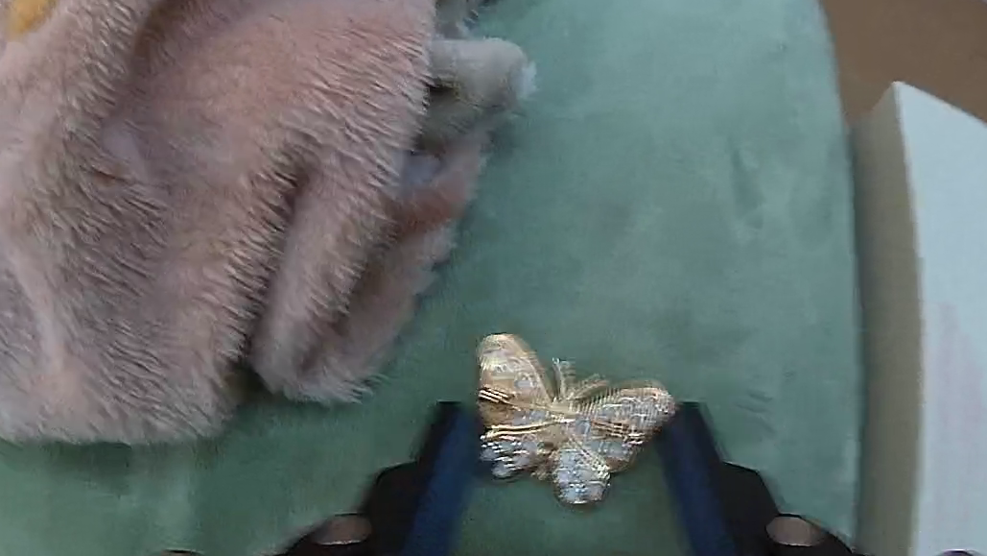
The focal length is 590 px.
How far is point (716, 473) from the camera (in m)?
0.093
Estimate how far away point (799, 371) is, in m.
0.133
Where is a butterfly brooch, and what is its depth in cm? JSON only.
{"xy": [568, 430], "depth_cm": 11.4}
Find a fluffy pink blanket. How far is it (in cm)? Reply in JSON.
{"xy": [147, 101], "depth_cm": 7.8}
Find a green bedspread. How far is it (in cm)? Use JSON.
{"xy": [658, 223], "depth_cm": 14.0}
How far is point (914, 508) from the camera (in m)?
0.118
